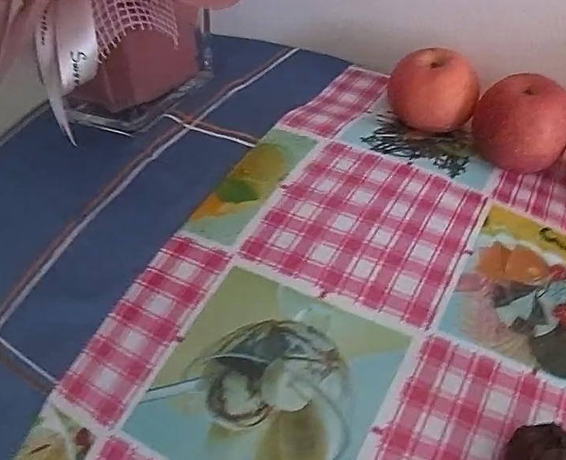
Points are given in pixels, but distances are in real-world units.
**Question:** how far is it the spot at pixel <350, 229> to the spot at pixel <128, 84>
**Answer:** Best guess: 22.8 centimetres.

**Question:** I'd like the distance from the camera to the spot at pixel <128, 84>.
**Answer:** Roughly 37.9 centimetres from the viewpoint.

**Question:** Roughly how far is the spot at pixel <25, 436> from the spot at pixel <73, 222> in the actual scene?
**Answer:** About 15.4 centimetres, straight-line.

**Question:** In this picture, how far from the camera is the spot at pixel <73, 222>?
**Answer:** About 32.9 centimetres.

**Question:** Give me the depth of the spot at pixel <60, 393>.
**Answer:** Maybe 23.8 centimetres.

